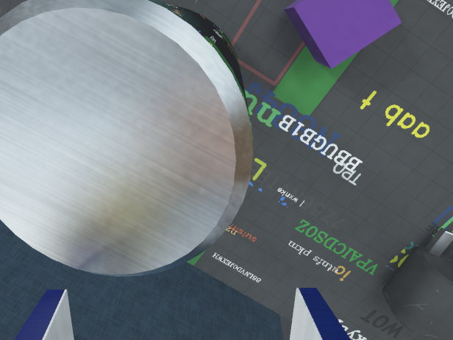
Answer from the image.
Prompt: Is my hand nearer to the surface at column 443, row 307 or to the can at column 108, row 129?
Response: The can at column 108, row 129

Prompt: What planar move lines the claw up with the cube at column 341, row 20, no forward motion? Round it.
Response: 2 in to the right and 3 in up

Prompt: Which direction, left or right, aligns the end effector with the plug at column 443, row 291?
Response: Right

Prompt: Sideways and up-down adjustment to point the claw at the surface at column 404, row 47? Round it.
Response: 4 in to the right and 3 in up

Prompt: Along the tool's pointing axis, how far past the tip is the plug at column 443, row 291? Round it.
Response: 2 in

